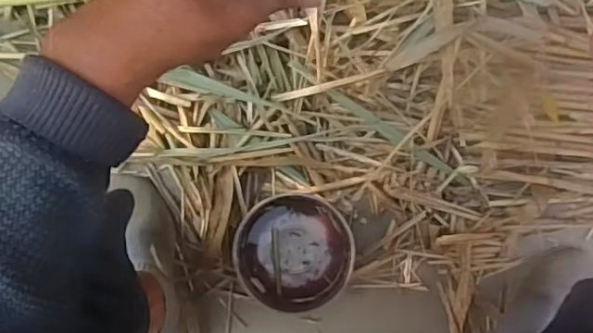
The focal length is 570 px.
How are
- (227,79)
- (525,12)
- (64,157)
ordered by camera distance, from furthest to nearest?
(227,79), (525,12), (64,157)

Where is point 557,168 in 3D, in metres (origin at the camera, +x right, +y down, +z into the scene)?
(0.363, 0.003, 0.798)

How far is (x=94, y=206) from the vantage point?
0.303 meters

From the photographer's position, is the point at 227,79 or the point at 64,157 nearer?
the point at 64,157

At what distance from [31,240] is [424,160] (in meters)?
0.615

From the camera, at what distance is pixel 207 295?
84.2 cm

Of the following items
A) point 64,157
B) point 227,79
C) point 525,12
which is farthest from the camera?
point 227,79

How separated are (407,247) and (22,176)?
0.634 meters

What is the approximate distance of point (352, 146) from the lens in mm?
827

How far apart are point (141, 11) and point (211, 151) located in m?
0.543

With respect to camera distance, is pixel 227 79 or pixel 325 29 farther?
pixel 227 79

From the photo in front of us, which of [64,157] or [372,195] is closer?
[64,157]

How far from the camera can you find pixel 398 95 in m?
0.809

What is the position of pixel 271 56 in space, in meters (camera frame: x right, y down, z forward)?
(-0.035, -0.152, 0.791)

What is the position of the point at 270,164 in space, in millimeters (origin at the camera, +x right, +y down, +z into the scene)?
(-37, -3, 806)

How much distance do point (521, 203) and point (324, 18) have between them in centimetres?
37.1

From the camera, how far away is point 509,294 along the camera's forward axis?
82.3 centimetres

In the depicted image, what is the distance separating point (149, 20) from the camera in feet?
0.911

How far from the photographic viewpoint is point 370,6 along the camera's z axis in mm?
756

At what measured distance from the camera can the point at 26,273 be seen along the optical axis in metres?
0.279

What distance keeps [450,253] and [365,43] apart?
31.9cm

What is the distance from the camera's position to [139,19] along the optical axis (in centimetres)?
27.7

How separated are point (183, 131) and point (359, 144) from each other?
25.1cm
